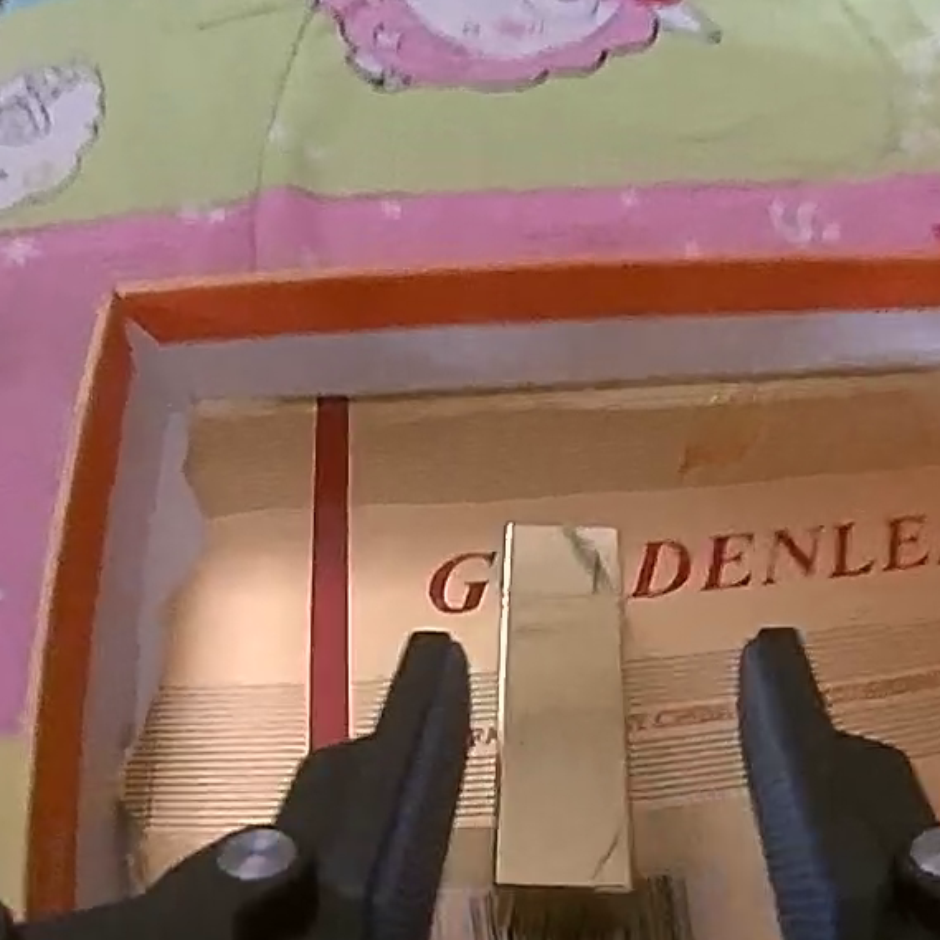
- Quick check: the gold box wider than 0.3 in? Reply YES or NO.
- YES
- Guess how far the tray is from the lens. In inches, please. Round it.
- around 5 in
